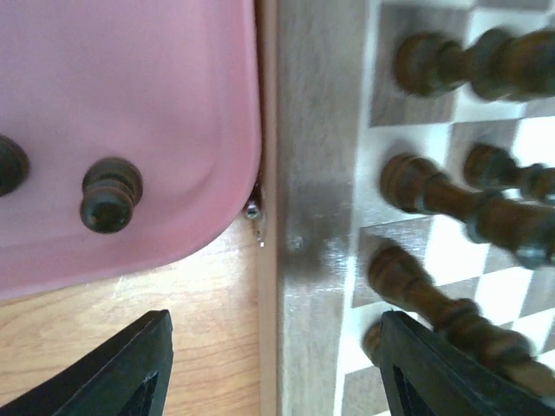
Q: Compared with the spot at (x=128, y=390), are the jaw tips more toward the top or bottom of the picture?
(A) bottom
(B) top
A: B
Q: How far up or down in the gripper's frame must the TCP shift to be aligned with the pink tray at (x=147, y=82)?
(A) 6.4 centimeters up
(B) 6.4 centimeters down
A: A
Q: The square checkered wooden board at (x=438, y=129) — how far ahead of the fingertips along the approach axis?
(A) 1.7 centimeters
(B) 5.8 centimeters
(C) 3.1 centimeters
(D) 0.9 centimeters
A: C
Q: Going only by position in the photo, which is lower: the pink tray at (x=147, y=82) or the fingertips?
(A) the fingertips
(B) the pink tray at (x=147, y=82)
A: A
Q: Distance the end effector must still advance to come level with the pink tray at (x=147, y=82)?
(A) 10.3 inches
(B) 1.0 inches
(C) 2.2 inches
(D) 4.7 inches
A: B
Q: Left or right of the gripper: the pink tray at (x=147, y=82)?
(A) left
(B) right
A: A
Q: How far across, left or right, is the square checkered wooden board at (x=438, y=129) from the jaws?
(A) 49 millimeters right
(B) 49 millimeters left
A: A
